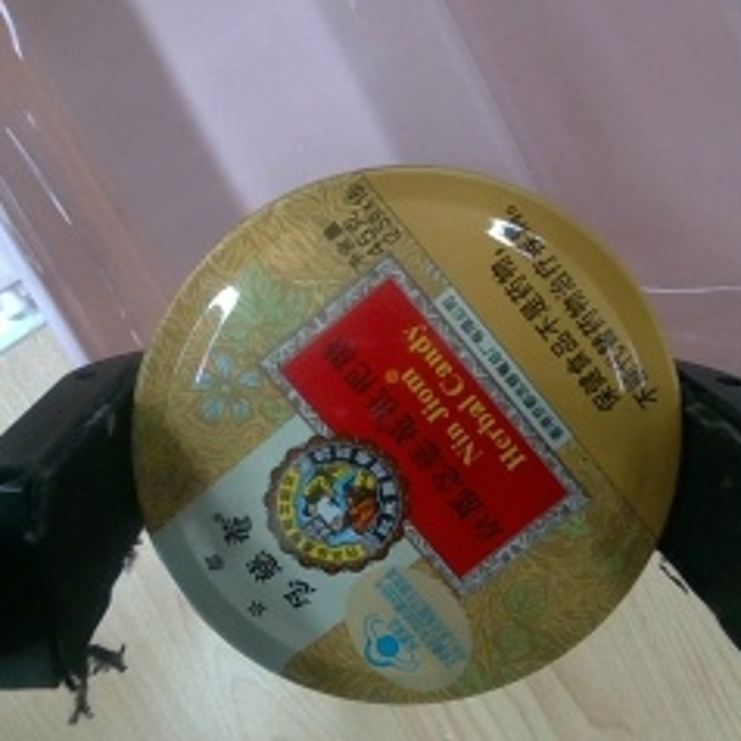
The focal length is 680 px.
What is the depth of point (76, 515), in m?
0.073
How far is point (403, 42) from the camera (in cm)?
24.5
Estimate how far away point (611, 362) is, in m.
0.081
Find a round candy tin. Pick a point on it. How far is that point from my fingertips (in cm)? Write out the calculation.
Where the fingertips would meet: pixel (379, 406), depth ≈ 11.2 cm
Round candy tin: pixel (406, 393), depth ≈ 8.1 cm
Ahead = object depth - fingertip depth = 8.1 - 11.2 = -3.1 cm
Right of the fingertips ≈ 0.1 cm
Down from the fingertips ≈ -0.3 cm
Total distance = √(ahead² + right² + down²) = √((-3.1)² + 0.1² + (-0.3)²) = 3.1 cm
